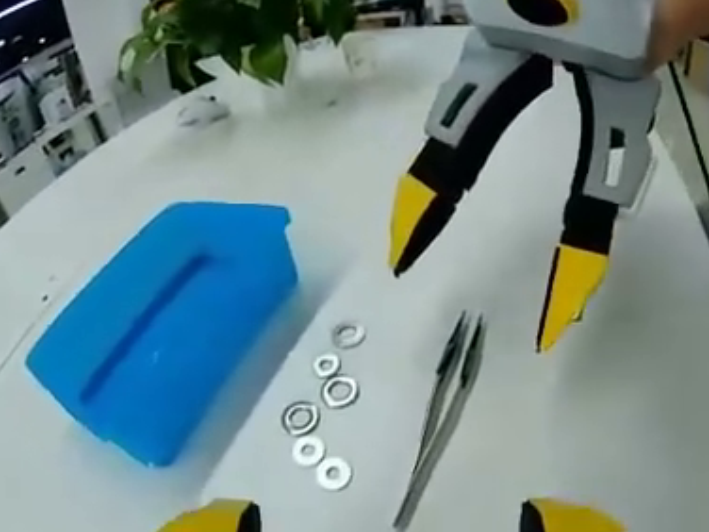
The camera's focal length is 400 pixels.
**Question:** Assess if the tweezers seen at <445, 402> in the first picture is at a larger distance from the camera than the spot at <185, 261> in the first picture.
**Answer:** nope

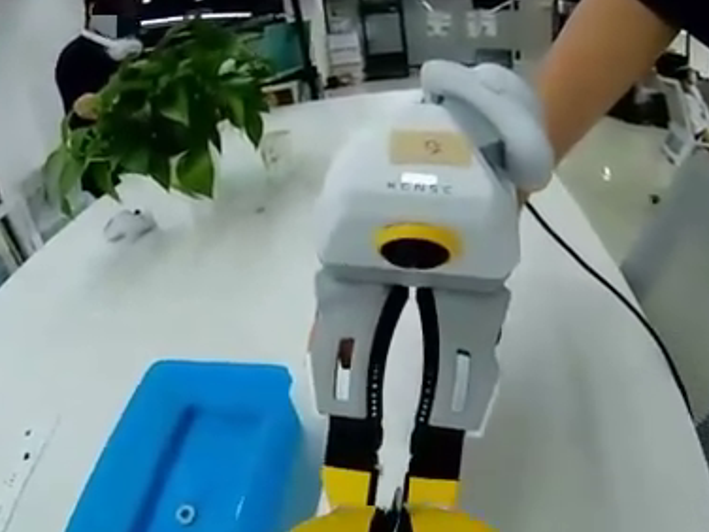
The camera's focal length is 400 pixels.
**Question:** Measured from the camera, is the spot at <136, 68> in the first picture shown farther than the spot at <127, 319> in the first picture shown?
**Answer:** yep

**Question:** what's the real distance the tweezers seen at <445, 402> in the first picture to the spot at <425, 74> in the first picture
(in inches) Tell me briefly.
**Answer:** Straight line: 26.4 inches.

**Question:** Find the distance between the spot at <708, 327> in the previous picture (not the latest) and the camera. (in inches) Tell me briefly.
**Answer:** About 6.8 inches from the camera.

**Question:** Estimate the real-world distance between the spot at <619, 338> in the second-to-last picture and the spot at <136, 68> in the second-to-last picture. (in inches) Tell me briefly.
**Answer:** About 25.6 inches, straight-line.

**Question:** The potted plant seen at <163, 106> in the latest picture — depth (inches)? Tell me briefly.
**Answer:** It's about 17.4 inches away.

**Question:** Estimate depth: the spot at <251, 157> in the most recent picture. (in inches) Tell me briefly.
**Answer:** That's 37.1 inches.

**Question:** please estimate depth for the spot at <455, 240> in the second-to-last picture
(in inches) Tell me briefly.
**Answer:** It's about 10.8 inches away.

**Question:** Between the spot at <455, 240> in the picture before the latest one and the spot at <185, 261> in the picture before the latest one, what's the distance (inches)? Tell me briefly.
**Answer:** Straight line: 8.2 inches.

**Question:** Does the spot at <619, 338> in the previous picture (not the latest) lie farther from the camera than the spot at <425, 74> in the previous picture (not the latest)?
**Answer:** nope

